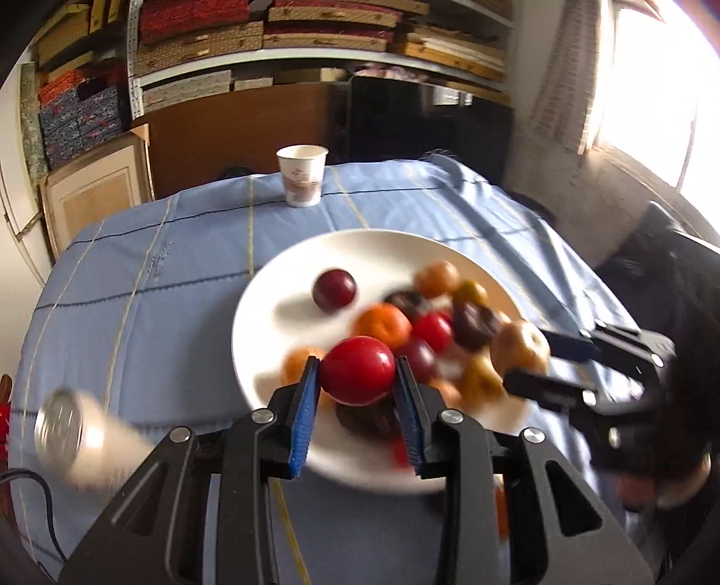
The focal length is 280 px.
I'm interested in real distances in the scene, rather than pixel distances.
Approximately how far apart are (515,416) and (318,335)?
0.17 meters

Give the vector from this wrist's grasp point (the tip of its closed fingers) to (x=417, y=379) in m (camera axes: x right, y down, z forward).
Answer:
(0.037, 0.015, 0.029)

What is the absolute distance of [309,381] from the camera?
0.10 m

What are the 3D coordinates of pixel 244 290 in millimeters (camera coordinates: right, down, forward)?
(-117, -7, 273)

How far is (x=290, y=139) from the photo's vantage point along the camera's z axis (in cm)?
101.9

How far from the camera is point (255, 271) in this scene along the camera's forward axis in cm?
29.4

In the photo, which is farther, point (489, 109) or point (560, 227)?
point (560, 227)

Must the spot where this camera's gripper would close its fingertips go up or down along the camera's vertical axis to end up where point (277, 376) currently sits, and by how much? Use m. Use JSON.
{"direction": "down", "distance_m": 0.025}

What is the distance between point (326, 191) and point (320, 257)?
0.683 feet

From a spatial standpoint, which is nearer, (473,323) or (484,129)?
(473,323)

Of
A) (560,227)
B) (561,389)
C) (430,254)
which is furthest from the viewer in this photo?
(560,227)

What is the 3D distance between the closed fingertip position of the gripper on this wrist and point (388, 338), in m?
0.06

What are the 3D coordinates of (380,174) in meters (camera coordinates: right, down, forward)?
(0.048, -0.236, 0.500)

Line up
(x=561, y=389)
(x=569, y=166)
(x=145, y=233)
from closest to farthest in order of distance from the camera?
(x=561, y=389), (x=145, y=233), (x=569, y=166)

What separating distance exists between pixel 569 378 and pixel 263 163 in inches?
48.22

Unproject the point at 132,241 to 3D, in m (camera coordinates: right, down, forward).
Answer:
(-0.351, -0.087, 0.322)

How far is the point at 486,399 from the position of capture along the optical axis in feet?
0.56

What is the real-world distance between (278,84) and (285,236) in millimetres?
966

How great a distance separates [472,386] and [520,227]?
366 mm

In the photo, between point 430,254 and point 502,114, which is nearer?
point 430,254

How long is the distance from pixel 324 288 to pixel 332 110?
109.7 centimetres

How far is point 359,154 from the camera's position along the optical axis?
1090 millimetres

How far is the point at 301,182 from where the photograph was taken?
371 millimetres

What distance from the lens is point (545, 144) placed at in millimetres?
1076

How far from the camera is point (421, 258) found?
0.30 m

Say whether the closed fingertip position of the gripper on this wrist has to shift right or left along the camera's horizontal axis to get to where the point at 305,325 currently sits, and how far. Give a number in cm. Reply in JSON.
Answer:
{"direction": "left", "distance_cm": 4.4}

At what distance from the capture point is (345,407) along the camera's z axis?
0.17 m
